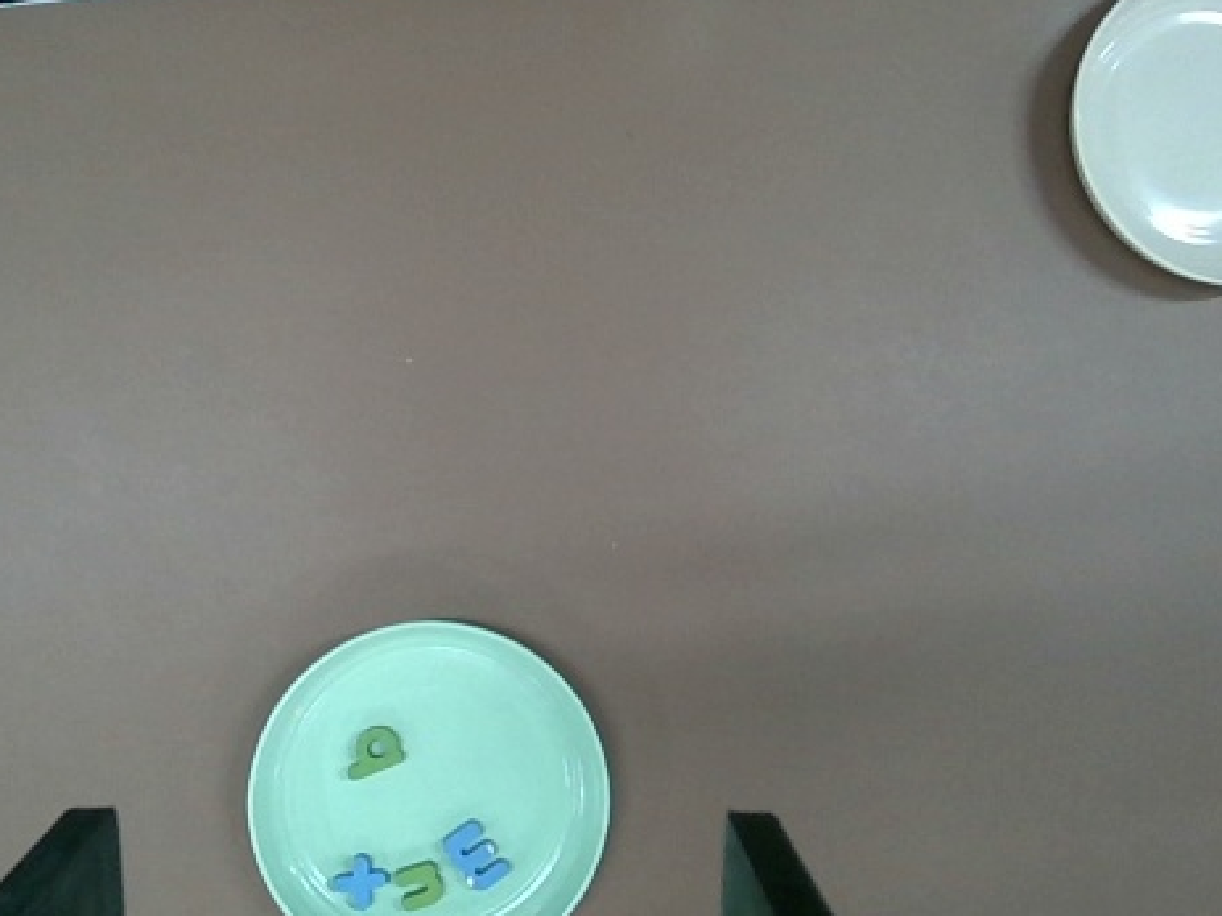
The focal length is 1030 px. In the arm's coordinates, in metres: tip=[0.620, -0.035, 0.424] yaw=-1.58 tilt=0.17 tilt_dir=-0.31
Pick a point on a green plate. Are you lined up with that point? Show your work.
Green plate: at (428, 777)
Where the gripper would land: (434, 646)
Offset right in the picture ≈ -0.005 m
Offset up in the picture ≈ -0.075 m
Picture right, in the arm's axes = (cos(yaw), sin(yaw)) = (cos(-1.58), sin(-1.58)) = (-0.009, -1.000)
Picture up, in the arm's axes = (-sin(yaw), cos(yaw)) = (1.000, -0.009)
Move = offset right * picture right + offset up * picture up = -0.005 * (-0.009, -1.000) + (-0.075) * (1.000, -0.009) = (-0.075, 0.006) m
Goal = tip + move = (0.620, -0.035) + (-0.075, 0.006) = (0.545, -0.029) m
Distance to move = sqrt((-0.075)^2 + 0.006^2) = 0.075 m
Lined up (within 0.02 m)? 0.075 >= 0.02, so no
